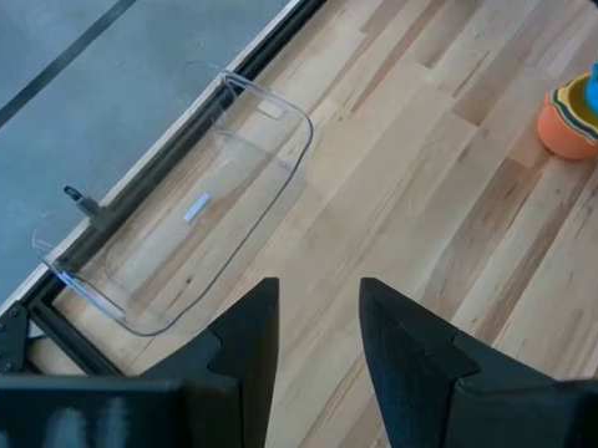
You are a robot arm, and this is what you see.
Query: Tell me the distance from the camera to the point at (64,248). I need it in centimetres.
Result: 44.4 cm
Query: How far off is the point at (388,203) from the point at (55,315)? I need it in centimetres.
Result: 38.6 cm
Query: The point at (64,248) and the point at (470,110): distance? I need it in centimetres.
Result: 50.8 cm
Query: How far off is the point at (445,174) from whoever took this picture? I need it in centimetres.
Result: 47.4 cm
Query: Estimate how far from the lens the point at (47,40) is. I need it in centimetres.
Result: 179.1 cm
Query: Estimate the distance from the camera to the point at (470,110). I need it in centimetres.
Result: 50.3 cm
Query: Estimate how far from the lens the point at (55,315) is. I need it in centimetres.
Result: 42.2 cm
